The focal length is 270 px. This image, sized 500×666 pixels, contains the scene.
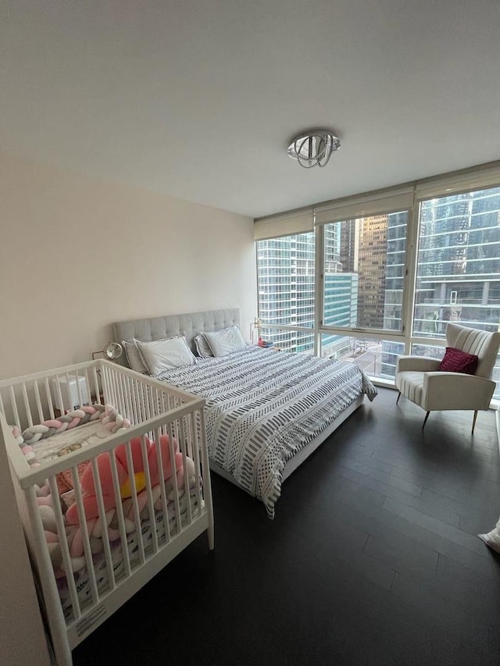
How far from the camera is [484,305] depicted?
2955 millimetres

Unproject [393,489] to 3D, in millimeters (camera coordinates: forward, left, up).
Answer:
(1880, -1002, -1098)

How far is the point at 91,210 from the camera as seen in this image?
269 cm

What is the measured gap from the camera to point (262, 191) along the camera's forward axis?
328cm

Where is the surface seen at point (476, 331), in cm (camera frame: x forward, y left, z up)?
(273, -231, 2)

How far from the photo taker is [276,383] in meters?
2.51

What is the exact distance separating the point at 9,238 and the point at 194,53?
2.03 metres

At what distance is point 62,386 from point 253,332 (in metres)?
3.13

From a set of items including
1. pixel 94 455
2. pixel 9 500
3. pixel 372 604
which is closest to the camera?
pixel 9 500

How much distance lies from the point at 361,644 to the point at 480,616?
56cm

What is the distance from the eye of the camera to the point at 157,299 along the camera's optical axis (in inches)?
132

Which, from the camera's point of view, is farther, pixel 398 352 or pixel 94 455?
pixel 398 352

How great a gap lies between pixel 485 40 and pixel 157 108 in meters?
1.76

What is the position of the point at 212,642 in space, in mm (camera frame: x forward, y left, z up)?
(1110, 156, -1278)

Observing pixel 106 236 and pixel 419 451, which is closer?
pixel 419 451

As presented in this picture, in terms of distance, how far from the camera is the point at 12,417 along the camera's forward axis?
7.50ft

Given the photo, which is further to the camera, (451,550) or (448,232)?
(448,232)

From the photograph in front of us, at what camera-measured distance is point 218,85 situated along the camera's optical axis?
153cm

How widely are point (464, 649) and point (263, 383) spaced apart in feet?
5.91

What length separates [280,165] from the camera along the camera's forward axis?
258cm

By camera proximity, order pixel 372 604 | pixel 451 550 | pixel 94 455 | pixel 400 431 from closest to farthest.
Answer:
pixel 94 455 < pixel 372 604 < pixel 451 550 < pixel 400 431

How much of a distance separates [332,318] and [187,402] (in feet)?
10.4

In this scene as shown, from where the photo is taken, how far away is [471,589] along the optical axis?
127cm
